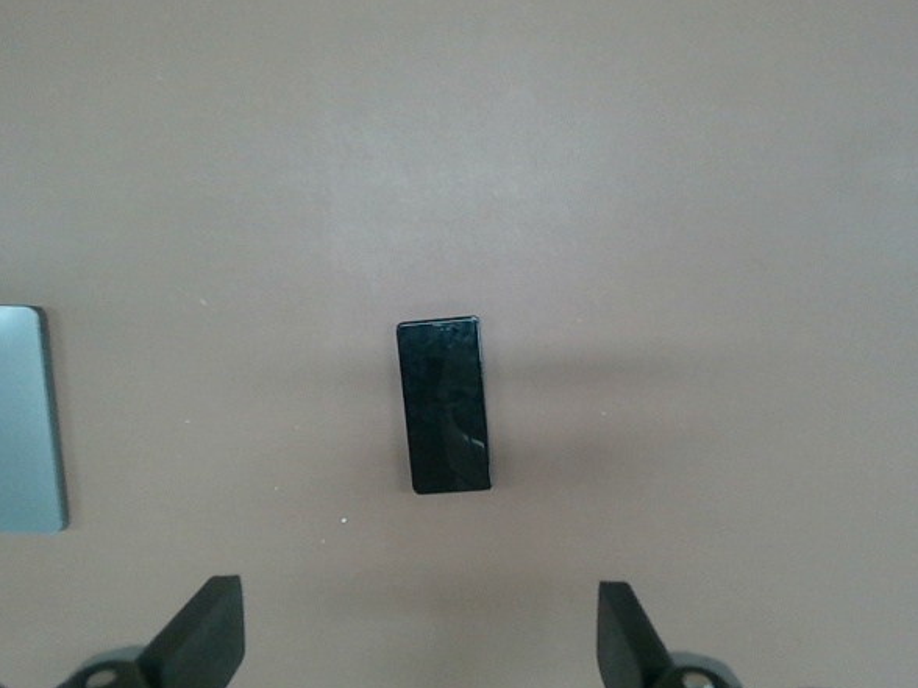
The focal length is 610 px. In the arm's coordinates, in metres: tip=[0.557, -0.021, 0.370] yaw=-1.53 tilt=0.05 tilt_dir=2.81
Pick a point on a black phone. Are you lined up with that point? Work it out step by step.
Black phone: pixel (439, 348)
Spot straight below the gripper: (456, 376)
Offset right in the image ≈ -0.014 m
Offset up in the image ≈ 0.025 m
Image right, in the arm's axes = (cos(yaw), sin(yaw)) = (cos(-1.53), sin(-1.53)) = (0.041, -0.999)
Image up, in the arm's axes = (-sin(yaw), cos(yaw)) = (0.999, 0.041)
Move = offset right · image right + offset up · image up = -0.014 · (0.041, -0.999) + 0.025 · (0.999, 0.041) = (0.024, 0.015) m
Goal = tip + move = (0.557, -0.021) + (0.024, 0.015) = (0.581, -0.006) m
Distance to move = √(0.024² + 0.015²) = 0.028 m
Lined up (within 0.02 m)? 0.028 ≥ 0.02, so no
